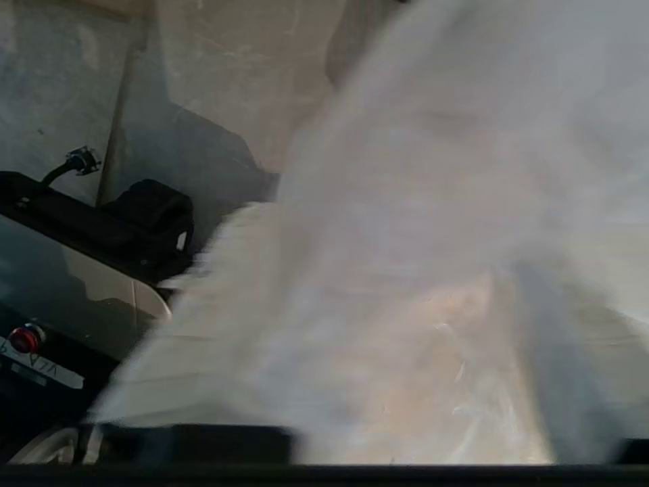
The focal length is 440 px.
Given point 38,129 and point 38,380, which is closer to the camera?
point 38,380

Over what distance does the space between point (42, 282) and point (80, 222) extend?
0.065m

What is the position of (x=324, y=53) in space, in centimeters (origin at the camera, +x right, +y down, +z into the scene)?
(0.0, -23.3, 53.7)

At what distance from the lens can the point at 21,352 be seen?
0.449 metres

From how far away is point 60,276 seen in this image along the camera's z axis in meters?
0.414

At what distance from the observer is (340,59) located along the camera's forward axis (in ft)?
1.754

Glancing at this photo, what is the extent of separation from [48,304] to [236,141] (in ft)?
0.961

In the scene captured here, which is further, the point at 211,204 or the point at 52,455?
the point at 211,204

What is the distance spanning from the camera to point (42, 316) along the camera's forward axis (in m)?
0.440

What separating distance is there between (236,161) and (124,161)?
0.171 metres

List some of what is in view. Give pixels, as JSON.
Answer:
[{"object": "trash bag", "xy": [488, 134]}]

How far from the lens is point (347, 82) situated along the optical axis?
54.1 centimetres

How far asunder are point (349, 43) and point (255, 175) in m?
0.207

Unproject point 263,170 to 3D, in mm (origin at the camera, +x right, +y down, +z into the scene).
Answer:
(-81, -98, 595)

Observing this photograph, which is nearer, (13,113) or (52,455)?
(52,455)

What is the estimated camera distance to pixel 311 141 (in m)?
0.570

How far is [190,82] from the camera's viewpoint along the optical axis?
58.5 centimetres

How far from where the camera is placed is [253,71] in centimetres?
56.2
